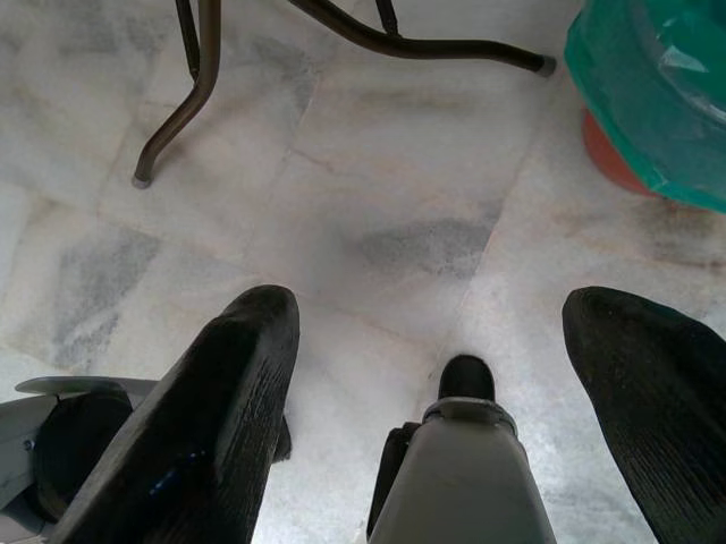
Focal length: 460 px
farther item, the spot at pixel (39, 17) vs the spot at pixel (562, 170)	spot at pixel (39, 17)
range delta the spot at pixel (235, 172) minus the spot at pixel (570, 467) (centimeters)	13.5
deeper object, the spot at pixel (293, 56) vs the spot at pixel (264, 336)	spot at pixel (293, 56)
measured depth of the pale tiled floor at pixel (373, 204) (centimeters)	66.0
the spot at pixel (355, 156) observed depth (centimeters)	67.3
